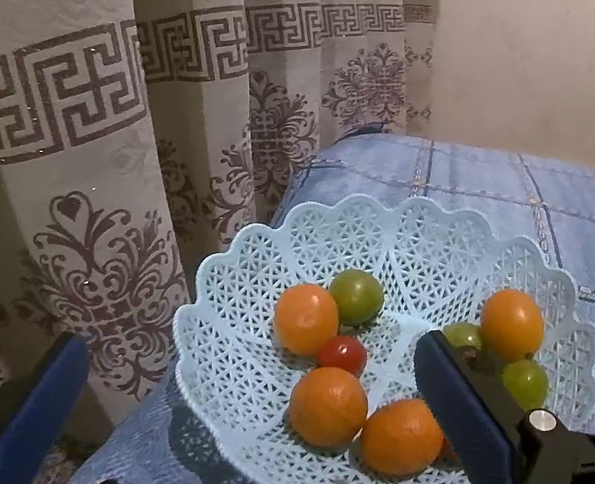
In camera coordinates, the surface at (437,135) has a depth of 113 centimeters.
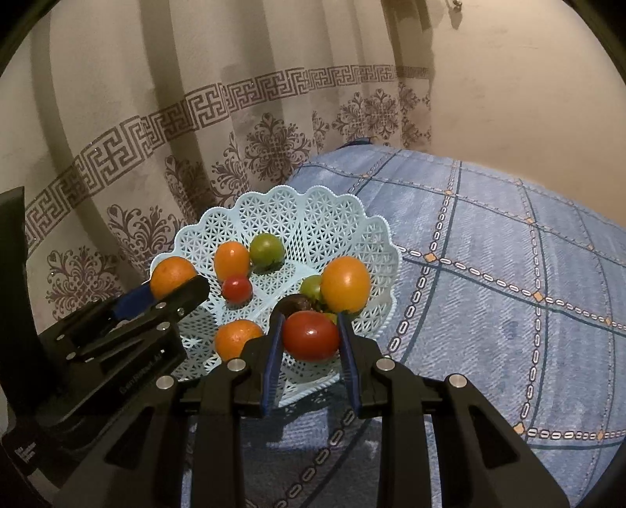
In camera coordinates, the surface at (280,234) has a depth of 26 centimeters.
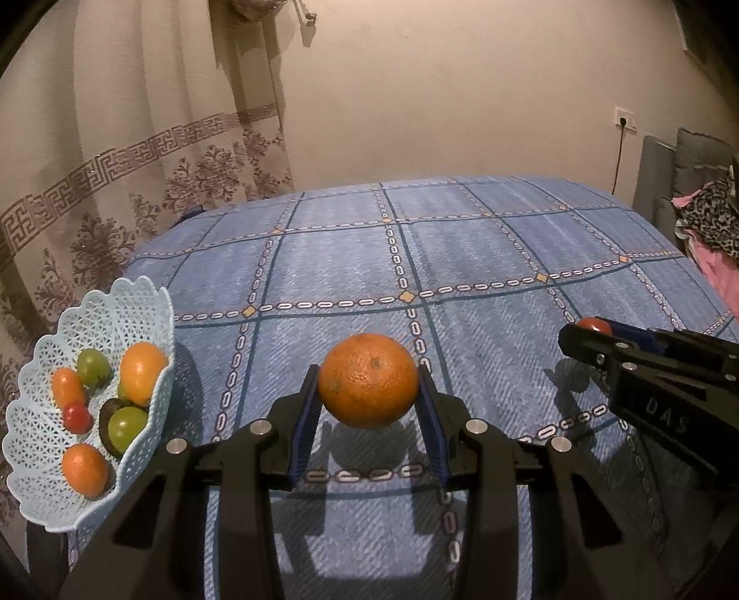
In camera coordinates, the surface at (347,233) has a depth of 30 centimeters.
